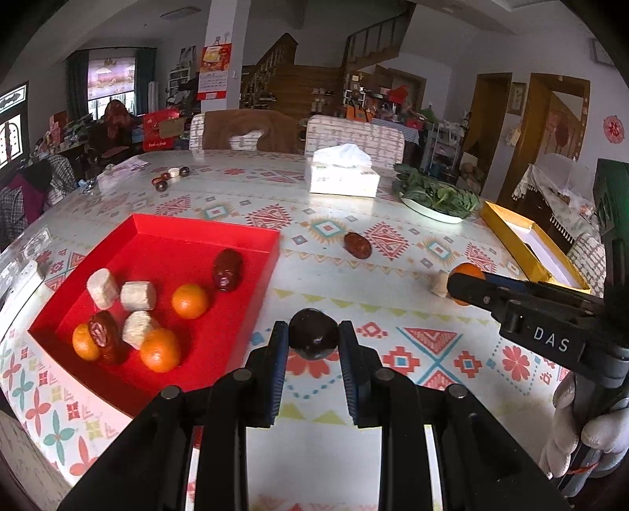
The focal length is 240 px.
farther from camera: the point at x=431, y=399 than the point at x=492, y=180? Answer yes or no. No
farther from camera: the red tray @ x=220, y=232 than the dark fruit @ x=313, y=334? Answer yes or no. Yes
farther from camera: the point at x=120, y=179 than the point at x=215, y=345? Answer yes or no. Yes
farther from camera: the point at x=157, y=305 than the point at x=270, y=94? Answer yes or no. No
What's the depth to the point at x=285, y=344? About 4.1 inches
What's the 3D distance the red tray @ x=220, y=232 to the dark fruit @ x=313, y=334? About 8.4 inches
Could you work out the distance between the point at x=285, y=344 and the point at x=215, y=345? About 4.4 inches
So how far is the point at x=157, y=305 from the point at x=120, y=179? About 21.7 inches
